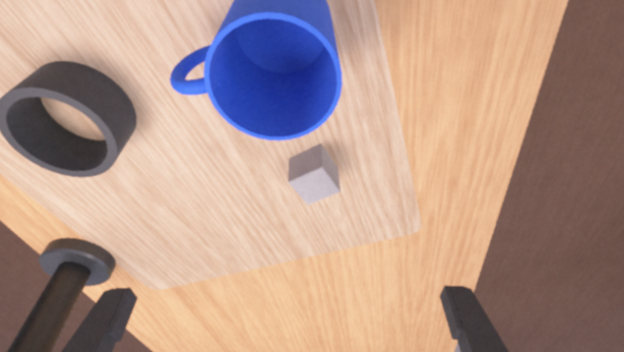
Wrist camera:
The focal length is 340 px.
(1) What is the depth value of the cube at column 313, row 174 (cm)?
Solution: About 33.5 centimetres
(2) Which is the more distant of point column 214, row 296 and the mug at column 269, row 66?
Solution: Point column 214, row 296
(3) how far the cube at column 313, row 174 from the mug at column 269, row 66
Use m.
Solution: About 0.107 metres
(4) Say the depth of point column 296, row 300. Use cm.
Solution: About 57.7 centimetres
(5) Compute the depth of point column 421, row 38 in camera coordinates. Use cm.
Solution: About 28.8 centimetres
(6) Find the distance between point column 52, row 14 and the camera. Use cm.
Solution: About 26.9 centimetres
